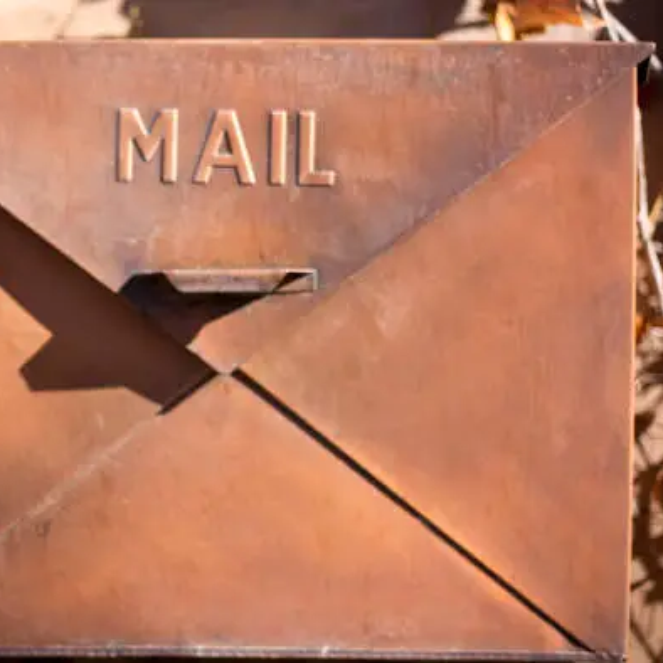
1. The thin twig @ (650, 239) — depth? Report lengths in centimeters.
Estimated at 74.7 centimeters.
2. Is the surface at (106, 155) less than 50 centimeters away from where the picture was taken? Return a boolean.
False
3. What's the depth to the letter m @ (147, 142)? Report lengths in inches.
Depth: 24.6 inches.
